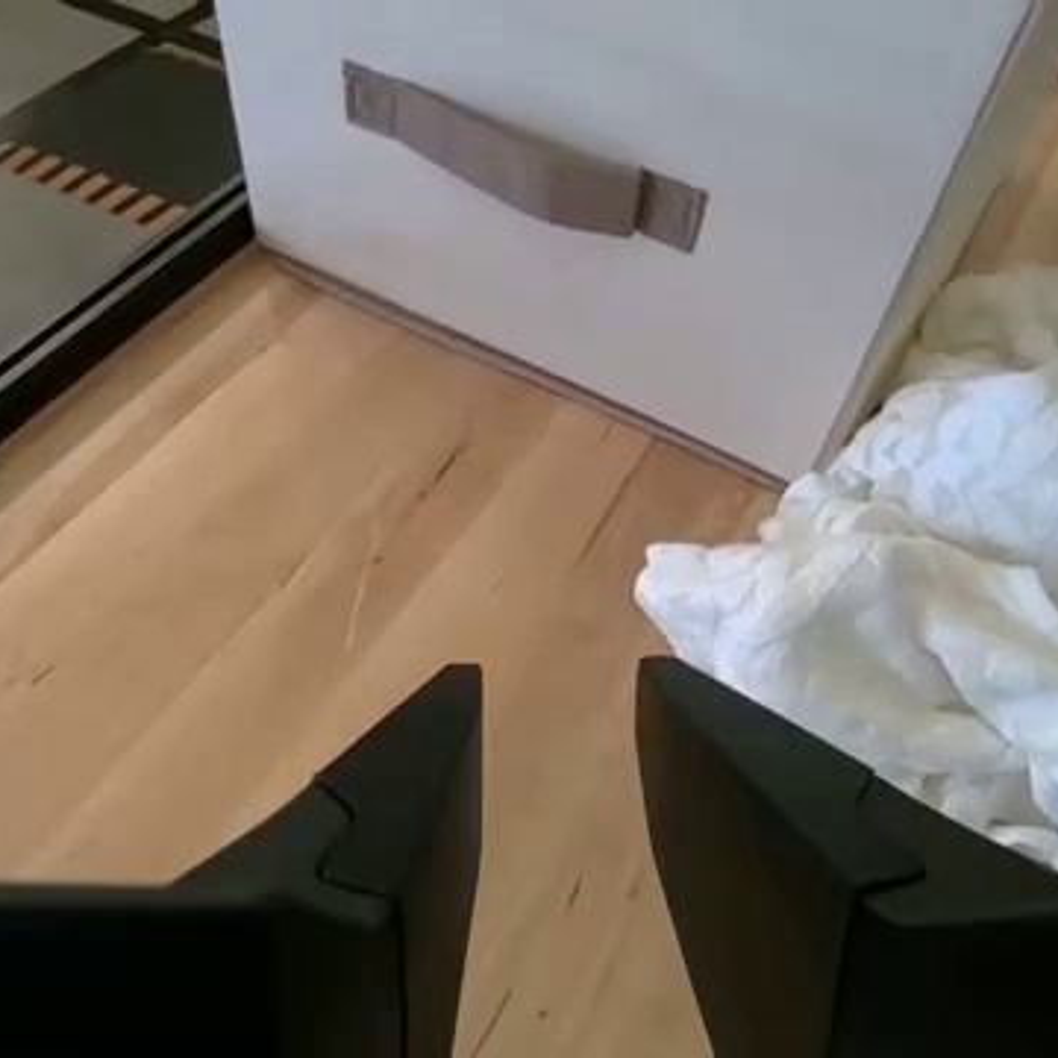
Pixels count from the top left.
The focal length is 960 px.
> Check whether the width of the grey strap handle located at (527, 154) is under 0.05 metres.
yes
